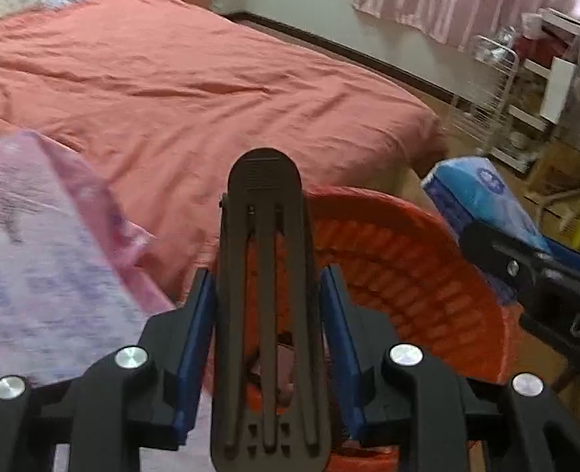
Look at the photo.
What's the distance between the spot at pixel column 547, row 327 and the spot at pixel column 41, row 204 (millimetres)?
382

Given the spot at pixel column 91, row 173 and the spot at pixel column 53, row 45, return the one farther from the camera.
spot at pixel column 53, row 45

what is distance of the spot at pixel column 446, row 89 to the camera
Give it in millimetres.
2271

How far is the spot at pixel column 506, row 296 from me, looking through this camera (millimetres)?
156

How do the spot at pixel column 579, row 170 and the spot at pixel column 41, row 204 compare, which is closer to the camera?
spot at pixel column 41, row 204

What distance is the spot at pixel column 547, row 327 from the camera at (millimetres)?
104

